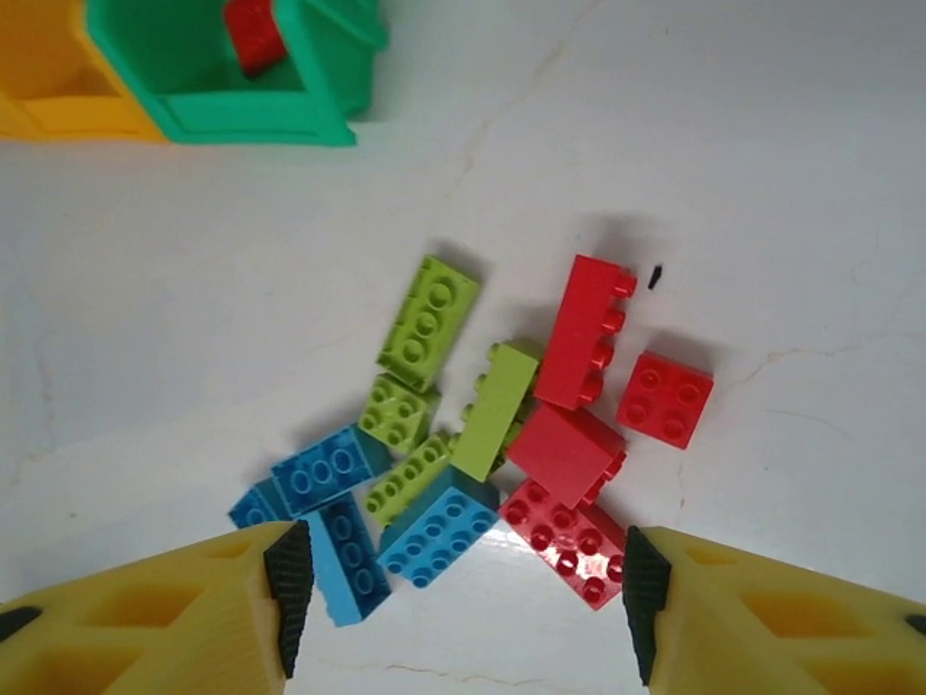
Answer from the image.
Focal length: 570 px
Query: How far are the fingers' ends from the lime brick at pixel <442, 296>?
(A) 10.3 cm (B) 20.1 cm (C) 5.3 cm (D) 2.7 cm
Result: B
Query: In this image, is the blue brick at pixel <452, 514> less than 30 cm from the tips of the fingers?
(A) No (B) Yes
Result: B
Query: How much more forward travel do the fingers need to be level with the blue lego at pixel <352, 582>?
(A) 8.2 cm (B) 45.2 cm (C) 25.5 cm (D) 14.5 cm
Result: D
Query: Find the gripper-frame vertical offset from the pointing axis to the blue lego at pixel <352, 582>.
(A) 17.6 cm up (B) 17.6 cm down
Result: B
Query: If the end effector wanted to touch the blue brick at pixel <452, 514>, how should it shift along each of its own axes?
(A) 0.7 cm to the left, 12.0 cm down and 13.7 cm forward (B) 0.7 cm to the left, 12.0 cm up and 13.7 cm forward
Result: A
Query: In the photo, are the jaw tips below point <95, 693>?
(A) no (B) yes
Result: A
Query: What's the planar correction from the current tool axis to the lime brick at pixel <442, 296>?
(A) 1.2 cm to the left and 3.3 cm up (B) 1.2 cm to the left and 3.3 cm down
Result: B
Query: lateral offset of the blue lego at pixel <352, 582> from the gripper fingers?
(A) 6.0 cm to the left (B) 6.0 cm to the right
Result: A
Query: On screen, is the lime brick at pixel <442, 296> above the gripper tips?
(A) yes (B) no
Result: A
